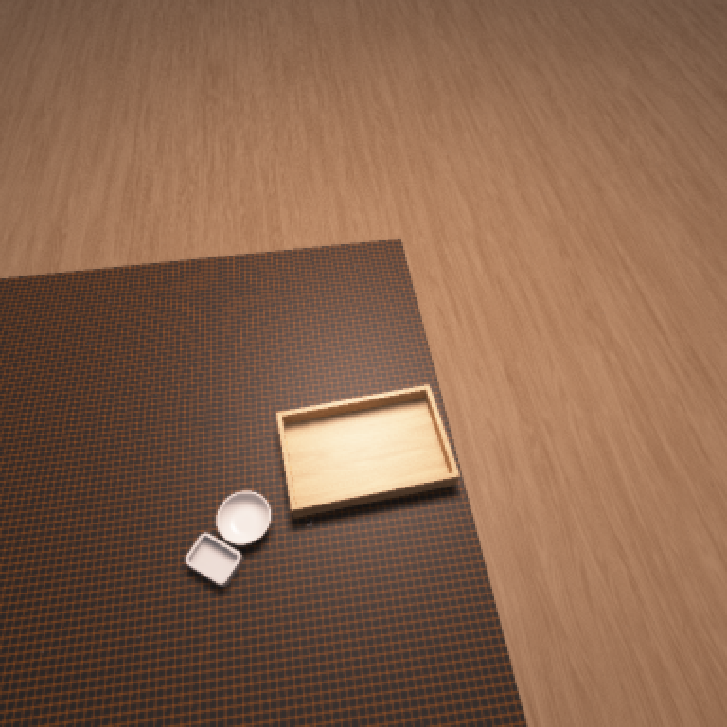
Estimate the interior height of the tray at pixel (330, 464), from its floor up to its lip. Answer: around 33 mm
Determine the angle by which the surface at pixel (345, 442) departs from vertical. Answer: around 90°
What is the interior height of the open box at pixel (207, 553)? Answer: around 16 mm
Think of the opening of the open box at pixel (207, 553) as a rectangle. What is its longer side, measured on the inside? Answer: around 74 mm
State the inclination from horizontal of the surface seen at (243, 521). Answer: around 1°
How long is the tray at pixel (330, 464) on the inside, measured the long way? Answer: around 287 mm
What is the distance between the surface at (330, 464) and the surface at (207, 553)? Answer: around 264 mm
